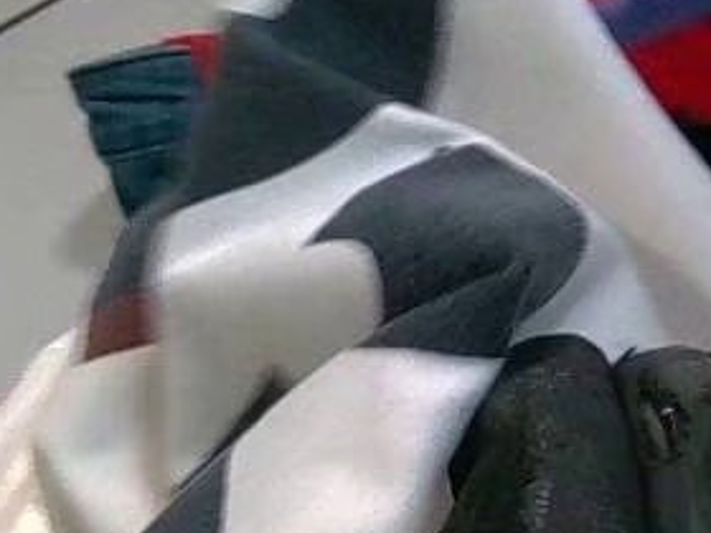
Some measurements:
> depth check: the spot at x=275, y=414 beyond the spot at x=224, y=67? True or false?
False
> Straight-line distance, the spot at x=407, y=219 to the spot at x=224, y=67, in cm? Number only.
4.4
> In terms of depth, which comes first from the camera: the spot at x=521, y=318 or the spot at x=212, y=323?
spot at x=521, y=318
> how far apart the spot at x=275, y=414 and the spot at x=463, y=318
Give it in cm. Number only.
1.9
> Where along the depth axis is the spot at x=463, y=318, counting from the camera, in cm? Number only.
9.0
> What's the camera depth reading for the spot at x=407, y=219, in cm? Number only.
11.0
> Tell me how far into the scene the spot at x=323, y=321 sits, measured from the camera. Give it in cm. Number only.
11.2
